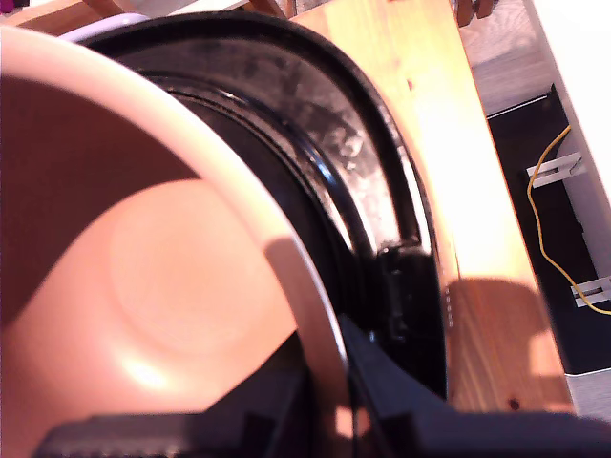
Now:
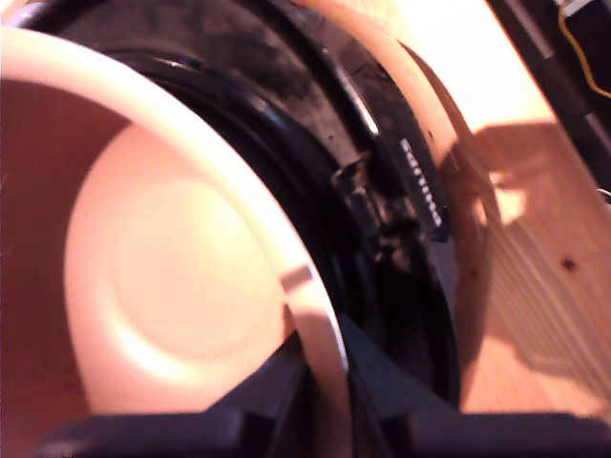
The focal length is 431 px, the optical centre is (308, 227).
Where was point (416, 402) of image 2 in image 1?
on the gripper
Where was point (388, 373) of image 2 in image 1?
on the gripper
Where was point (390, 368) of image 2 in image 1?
on the gripper
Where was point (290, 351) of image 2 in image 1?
on the gripper
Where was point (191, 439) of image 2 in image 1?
on the gripper
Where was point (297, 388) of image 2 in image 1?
on the gripper
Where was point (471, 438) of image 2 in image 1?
on the gripper
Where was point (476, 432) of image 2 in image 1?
on the gripper
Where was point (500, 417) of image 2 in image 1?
on the gripper
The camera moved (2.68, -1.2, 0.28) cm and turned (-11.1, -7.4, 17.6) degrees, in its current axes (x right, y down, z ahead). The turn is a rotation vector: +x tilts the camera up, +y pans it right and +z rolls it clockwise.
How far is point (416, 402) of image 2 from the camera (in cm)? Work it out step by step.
Match in image 1: it moves with the camera, so can't triangulate
Estimated depth ≈ 8.1 cm
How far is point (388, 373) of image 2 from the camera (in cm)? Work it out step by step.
Match in image 1: it moves with the camera, so can't triangulate
Estimated depth ≈ 9.2 cm
